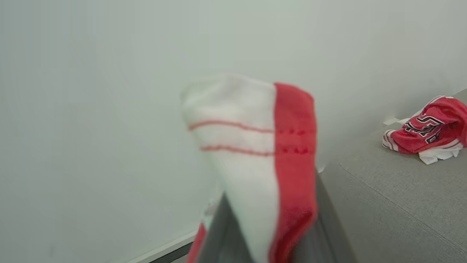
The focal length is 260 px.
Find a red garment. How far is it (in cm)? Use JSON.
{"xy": [445, 125], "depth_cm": 57.2}
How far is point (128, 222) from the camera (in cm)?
65.7
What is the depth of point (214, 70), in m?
0.66
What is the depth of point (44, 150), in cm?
51.4
